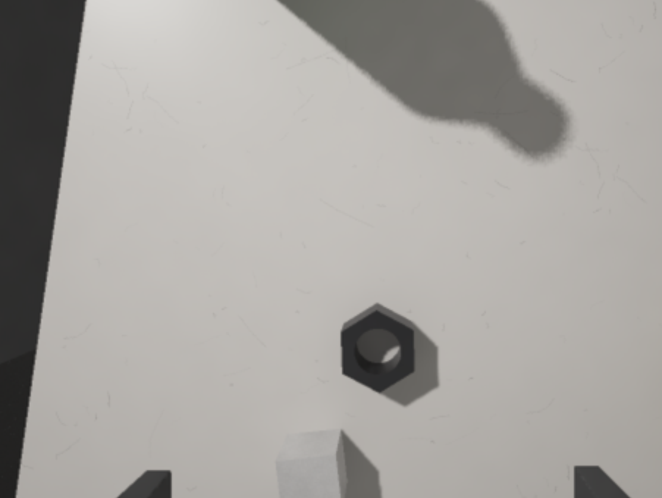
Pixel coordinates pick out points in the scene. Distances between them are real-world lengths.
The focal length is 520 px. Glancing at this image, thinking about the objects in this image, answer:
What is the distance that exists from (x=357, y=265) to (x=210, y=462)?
140 mm

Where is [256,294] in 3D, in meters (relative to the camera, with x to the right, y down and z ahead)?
(-0.040, 0.025, 0.299)

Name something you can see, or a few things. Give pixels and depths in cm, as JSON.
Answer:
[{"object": "nut", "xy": [370, 369], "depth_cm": 28.2}]

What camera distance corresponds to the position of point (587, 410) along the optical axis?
11.20 inches

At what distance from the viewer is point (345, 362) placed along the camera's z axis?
0.276m

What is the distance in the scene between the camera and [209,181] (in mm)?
296

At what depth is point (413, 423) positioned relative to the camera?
11.66 inches

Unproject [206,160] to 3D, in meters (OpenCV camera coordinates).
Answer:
(-0.068, -0.049, 0.295)

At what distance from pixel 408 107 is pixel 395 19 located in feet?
0.159

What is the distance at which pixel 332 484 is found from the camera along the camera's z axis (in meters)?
0.272

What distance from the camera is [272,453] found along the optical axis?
1.006ft

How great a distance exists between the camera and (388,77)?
28.0cm

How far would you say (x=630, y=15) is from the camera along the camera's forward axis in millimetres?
262
